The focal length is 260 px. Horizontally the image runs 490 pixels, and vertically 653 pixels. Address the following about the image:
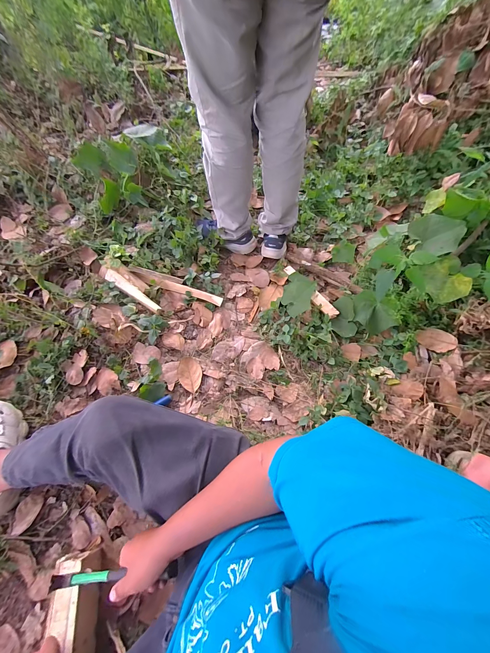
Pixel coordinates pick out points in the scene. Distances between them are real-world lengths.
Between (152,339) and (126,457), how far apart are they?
450 millimetres

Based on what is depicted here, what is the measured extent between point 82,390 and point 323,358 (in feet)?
2.476

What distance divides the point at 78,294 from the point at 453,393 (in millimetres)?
1224

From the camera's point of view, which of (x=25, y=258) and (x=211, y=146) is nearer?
(x=211, y=146)

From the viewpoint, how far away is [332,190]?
1164 mm

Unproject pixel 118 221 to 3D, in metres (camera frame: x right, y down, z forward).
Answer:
(-0.534, -0.445, 1.109)

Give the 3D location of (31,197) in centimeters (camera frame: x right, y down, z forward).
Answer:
(-100.4, -60.6, 123.6)

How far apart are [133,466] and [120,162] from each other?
118.8 cm

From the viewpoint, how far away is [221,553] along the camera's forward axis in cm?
32.6

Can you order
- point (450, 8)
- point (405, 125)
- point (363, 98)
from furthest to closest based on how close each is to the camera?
point (363, 98)
point (450, 8)
point (405, 125)

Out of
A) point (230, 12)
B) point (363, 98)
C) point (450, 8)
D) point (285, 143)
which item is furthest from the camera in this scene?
point (363, 98)

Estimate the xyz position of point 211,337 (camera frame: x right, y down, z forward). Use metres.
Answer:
(-0.115, 0.039, 0.909)

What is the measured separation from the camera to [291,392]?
0.793 meters

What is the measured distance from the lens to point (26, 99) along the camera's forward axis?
183.4 centimetres

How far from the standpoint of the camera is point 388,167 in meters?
1.144

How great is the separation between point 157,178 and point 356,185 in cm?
89.3

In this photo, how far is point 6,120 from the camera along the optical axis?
4.096 ft

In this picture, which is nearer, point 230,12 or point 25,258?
point 230,12

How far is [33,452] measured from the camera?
557 millimetres

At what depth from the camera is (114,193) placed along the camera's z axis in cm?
112.7

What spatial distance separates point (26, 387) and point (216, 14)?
3.411 ft

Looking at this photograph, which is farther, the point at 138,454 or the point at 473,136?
the point at 473,136

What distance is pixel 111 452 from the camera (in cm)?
45.7
